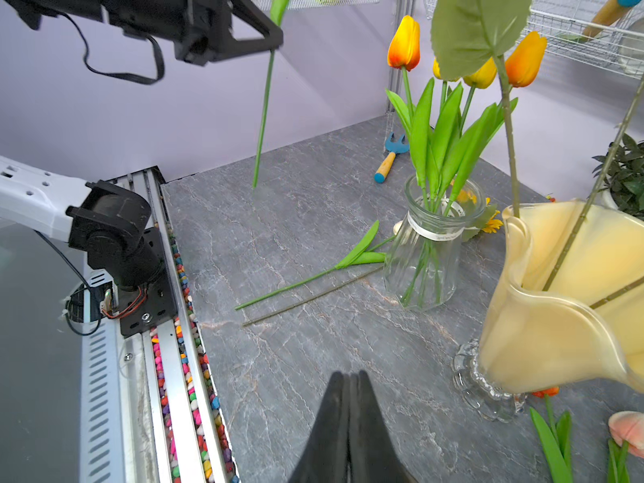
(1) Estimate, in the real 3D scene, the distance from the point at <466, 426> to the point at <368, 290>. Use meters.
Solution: 0.204 meters
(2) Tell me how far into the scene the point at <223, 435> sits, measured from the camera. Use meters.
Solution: 0.329 meters
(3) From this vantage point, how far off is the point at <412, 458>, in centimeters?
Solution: 29.6 centimeters
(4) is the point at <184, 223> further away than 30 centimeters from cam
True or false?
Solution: true
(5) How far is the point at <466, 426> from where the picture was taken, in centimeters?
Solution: 30.9 centimeters
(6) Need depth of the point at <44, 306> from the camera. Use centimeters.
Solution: 44.8 centimeters
